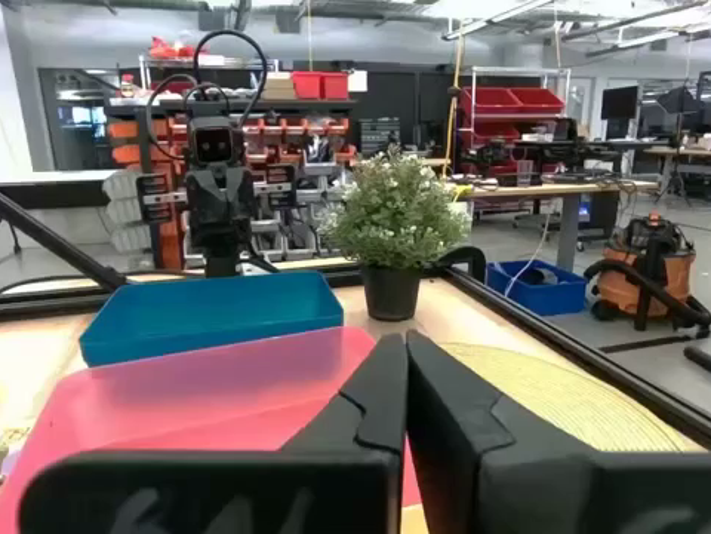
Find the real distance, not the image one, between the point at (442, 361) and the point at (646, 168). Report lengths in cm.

~545.3 centimeters

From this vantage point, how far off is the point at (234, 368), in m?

~0.423 meters

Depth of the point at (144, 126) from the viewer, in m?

~2.293 meters

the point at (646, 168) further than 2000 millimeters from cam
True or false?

True

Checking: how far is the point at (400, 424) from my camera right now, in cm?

~6.5 centimeters

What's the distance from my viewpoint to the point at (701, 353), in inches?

~87.6 inches

